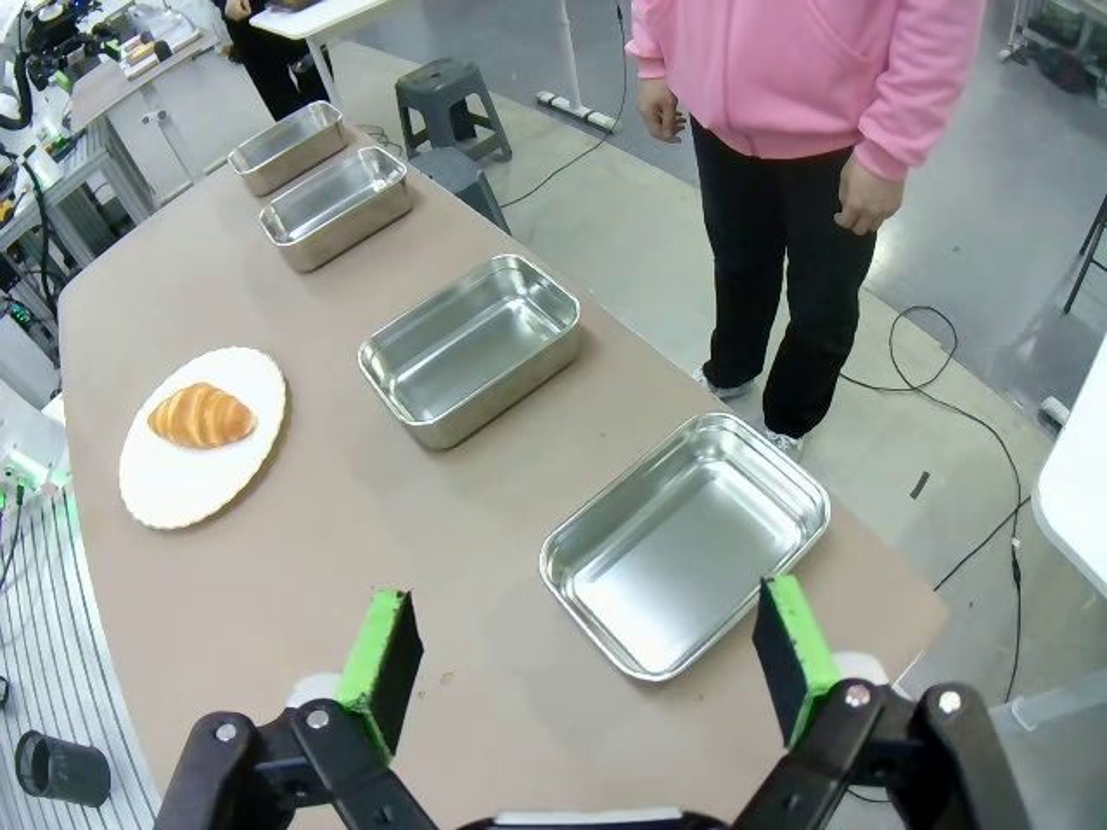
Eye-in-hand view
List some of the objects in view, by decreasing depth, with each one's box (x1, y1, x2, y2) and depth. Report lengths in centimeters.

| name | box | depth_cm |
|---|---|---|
| gray plastic stool | [396, 59, 512, 161] | 190.2 |
| gray plastic stool | [410, 147, 510, 233] | 158.6 |
| rectangular metal tray | [228, 102, 346, 195] | 81.2 |
| rectangular metal tray | [259, 147, 412, 271] | 76.8 |
| rectangular metal tray | [358, 254, 579, 450] | 58.8 |
| croissant | [147, 382, 256, 450] | 56.0 |
| white plate | [119, 348, 285, 529] | 55.6 |
| rectangular metal tray | [540, 413, 830, 681] | 44.8 |

